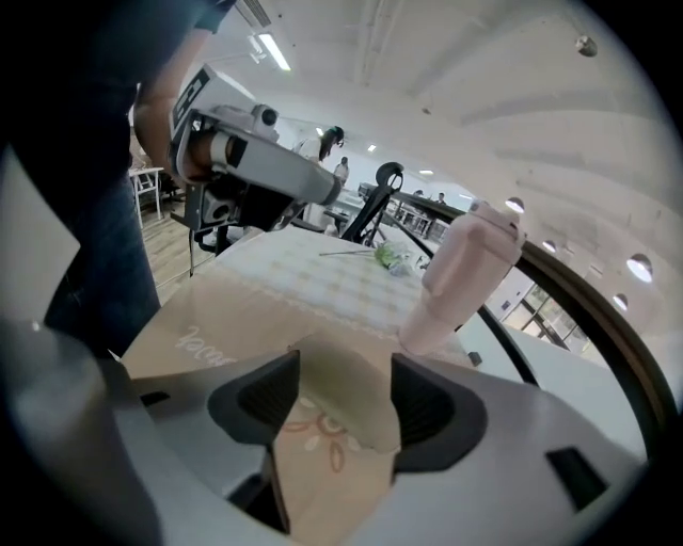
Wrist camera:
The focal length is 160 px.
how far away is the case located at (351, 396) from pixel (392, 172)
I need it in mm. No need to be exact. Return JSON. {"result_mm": 1043}
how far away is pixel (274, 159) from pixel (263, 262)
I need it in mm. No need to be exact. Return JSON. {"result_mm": 312}
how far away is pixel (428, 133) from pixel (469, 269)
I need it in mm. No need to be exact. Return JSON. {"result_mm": 4855}
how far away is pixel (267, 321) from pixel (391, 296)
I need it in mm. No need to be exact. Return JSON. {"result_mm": 295}
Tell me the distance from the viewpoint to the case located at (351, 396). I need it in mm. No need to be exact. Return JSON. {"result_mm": 161}
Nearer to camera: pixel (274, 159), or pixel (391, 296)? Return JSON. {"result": "pixel (274, 159)"}
